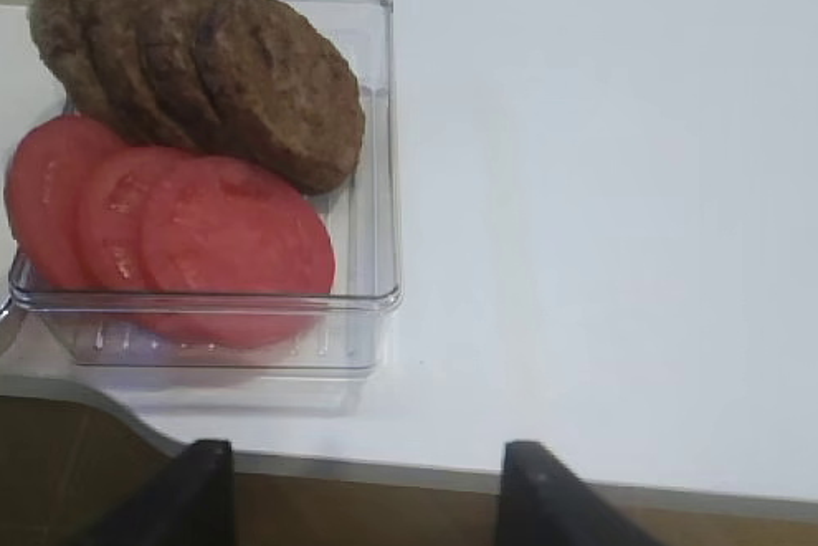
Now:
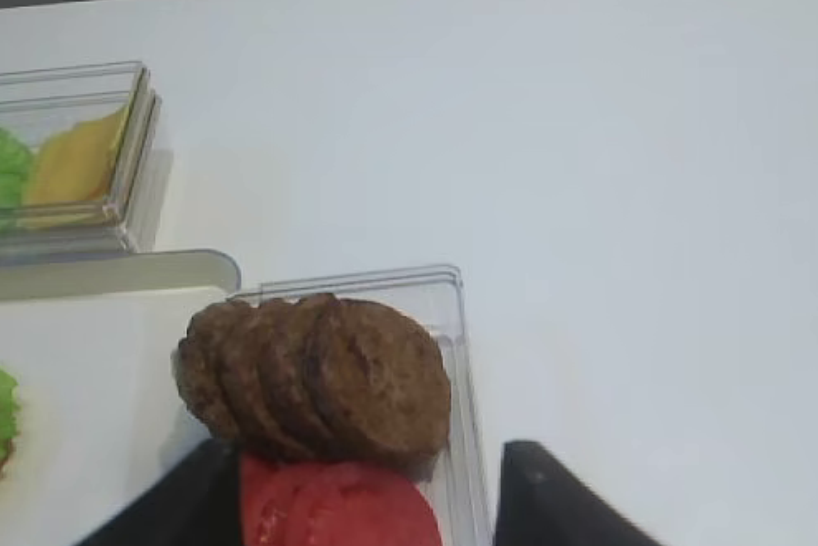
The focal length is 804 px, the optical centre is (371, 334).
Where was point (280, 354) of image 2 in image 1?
[165, 16]
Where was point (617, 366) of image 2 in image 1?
[550, 132]
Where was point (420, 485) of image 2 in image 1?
[317, 215]
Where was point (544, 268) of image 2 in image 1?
[481, 41]
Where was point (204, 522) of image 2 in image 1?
on the gripper
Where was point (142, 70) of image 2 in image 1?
out of view
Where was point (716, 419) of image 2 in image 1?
[651, 187]
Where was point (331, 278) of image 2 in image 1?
hidden
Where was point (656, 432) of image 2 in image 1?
[586, 194]
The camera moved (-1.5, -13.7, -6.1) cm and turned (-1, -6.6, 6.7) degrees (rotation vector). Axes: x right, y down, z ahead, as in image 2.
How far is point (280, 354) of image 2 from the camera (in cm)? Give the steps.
Same point in image 1: (165, 16)
Lens distortion: small
Without the rotation = (165, 16) rotated by (1, 6.6, -6.7) degrees = (225, 28)
Shift in y = 28 − 354 = -326 px
Pixels from centre = 28 − 334 = -306 px
Depth = (focal length × move down − pixels from centre × move ahead) / shift = (804 × (-13.7) − (-306) × (-6.1)) / (-326) = (-11014.8 − 1866.6) / (-326) = -12881.4 / (-326) = 39.5 cm
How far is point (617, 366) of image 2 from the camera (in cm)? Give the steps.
Same point in image 1: (550, 132)
Lens distortion: small
Without the rotation = (550, 132) rotated by (1, 6.6, -6.7) degrees = (624, 85)
Shift in y = 85 − 366 = -281 px
Pixels from centre = 85 − 334 = -249 px
Depth = (focal length × move down − pixels from centre × move ahead) / shift = (804 × (-13.7) − (-249) × (-6.1)) / (-281) = (-11014.8 − 1518.9) / (-281) = -12533.7 / (-281) = 44.6 cm
